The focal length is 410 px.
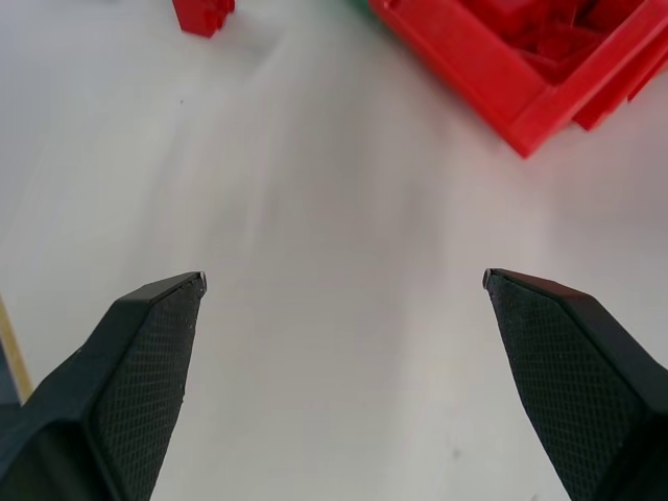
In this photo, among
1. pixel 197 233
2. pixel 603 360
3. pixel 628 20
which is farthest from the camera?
pixel 197 233

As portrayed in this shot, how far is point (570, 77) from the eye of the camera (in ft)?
0.537

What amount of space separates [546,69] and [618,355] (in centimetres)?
15.2

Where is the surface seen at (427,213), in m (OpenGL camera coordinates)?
(0.048, 0.018, -0.206)

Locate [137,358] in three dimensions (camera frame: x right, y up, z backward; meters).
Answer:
(-0.031, -0.017, -0.066)

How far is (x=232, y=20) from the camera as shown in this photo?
25.1cm

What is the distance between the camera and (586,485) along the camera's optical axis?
66 millimetres

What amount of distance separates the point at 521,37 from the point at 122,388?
0.692ft

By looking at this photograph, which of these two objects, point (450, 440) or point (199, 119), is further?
point (199, 119)

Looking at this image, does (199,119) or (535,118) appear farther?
(199,119)

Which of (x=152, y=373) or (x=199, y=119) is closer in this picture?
(x=152, y=373)

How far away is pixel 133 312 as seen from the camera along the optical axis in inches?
2.80

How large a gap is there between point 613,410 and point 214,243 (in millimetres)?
178

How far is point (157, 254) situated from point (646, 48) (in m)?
0.227

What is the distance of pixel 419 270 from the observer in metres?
0.192

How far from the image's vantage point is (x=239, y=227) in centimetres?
20.8

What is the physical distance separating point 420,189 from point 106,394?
0.180 meters

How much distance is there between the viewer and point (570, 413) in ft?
0.227

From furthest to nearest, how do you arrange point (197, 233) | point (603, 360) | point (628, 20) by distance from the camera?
point (197, 233) > point (628, 20) > point (603, 360)

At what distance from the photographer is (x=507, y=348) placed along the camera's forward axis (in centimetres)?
9.5

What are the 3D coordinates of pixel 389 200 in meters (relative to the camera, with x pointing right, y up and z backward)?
(0.030, 0.025, -0.209)

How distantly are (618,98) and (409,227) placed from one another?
0.340 feet

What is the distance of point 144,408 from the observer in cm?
6.8
